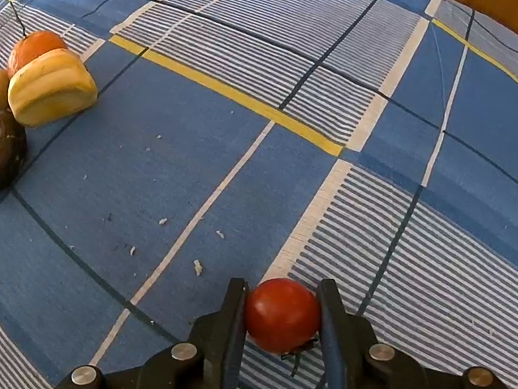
Do you know how wide the red tomato is? A rough figure will do. 25 mm, roughly.
distance from camera to the red tomato? A rough figure will do. Roughly 104 mm from the viewpoint.
